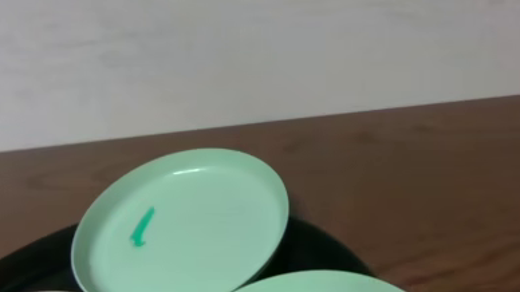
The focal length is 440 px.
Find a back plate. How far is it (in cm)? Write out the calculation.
Location: (182, 231)
Edges: (82, 287), (277, 176)
Size in the image = sqrt((277 - 82)^2 + (287 - 176)^2) = 224 px
Real size: about 18.2 cm
Distance from the camera = focal length * real size / size in the image = 440 * 18.2 / 224 = 35.8 cm
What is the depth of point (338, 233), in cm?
39.2
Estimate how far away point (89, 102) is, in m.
0.594
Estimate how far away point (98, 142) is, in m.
0.629
